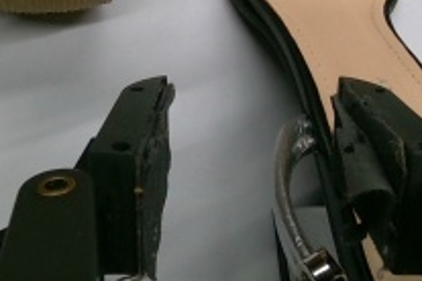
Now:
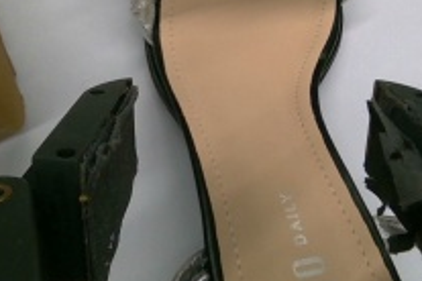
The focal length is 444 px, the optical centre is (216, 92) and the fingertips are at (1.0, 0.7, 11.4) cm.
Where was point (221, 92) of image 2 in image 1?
[304, 3]
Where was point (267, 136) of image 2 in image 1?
[354, 41]
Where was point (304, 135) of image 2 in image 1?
[387, 46]
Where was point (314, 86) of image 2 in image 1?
[387, 15]
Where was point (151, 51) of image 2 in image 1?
out of view
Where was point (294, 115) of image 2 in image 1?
[374, 31]
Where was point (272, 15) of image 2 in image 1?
out of view
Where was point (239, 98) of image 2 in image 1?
[322, 10]
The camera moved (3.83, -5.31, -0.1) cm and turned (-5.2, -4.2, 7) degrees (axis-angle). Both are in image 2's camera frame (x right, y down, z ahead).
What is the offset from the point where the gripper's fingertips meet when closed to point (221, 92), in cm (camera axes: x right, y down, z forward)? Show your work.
In image 1: (304, 3)
Lens distortion: small
Without the rotation = (304, 3) rotated by (5.2, 4.2, -7) degrees = (326, -54)
Shift in y = -54 − 92 = -146 px
Pixels from centre = -54 − 92 = -146 px
Depth = (focal length × move down − pixels from centre × move ahead) ÷ shift = (444 × (-5.31) − (-146) × (-0.1)) ÷ (-146) = (-2357.64 − 14.6) ÷ (-146) = -2372.24 ÷ (-146) = 16.2 cm
Right of the camera = (x − centre x) × depth ÷ focal length = (221 − 216) × 16.2 ÷ 444 = 0.2 cm
Down from the camera = (y − centre y) × depth ÷ focal length = (92 − 92) × 16.2 ÷ 444 = 0.0 cm
From the fingertips = (right, down, depth) − fingertips = (0.2, 0.0, 16.2) − (1.0, 0.7, 11.4) = (-0.8, -0.7, 4.8) cm
Between the fingers? no
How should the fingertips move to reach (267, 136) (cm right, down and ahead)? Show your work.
In image 1: (354, 41)
Lens distortion: small
Without the rotation = (354, 41) rotated by (5.2, 4.2, -7) degrees = (383, -21)
Shift in y = -21 − 136 = -157 px
Pixels from centre = -21 − 92 = -113 px
Depth = (focal length × move down − pixels from centre × move ahead) ÷ shift = (444 × (-5.31) − (-113) × (-0.1)) ÷ (-157) = (-2357.64 − 11.3) ÷ (-157) = -2368.94 ÷ (-157) = 15.1 cm
Right of the camera = (x − centre x) × depth ÷ focal length = (267 − 216) × 15.1 ÷ 444 = 1.7 cm
Down from the camera = (y − centre y) × depth ÷ focal length = (136 − 92) × 15.1 ÷ 444 = 1.5 cm
From the fingertips = (right, down, depth) − fingertips = (1.7, 1.5, 15.1) − (1.0, 0.7, 11.4) = (0.7, 0.8, 3.7) cm
Between the fingers? no
